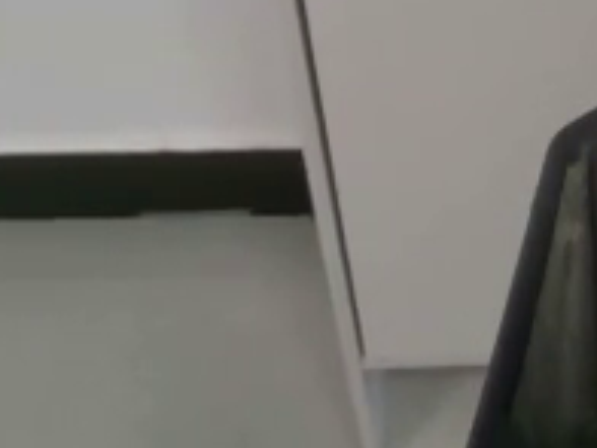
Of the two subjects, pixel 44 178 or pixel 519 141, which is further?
pixel 44 178

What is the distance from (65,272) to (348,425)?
0.329 metres

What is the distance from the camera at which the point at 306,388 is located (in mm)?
858

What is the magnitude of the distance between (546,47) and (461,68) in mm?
43

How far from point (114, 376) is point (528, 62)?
53.9cm

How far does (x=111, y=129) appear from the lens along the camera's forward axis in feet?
3.223

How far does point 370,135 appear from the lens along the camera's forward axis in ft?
1.689

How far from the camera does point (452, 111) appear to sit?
0.501 meters

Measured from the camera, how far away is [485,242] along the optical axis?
565 millimetres

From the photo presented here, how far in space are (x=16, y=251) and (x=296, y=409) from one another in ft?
1.131

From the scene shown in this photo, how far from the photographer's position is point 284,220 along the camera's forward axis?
1000 millimetres

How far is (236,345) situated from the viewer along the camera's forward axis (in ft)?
2.965

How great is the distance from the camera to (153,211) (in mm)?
1038

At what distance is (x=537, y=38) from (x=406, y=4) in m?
0.066

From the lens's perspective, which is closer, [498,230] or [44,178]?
[498,230]

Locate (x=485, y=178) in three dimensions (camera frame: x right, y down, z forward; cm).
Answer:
(10.1, -2.5, 53.1)

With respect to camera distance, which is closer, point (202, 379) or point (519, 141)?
point (519, 141)

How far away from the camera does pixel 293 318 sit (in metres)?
0.914

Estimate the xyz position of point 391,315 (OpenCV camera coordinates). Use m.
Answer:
(0.058, 0.056, 0.613)

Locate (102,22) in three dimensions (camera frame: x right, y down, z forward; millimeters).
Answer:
(-161, -172, 900)

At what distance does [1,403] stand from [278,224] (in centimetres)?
28.3
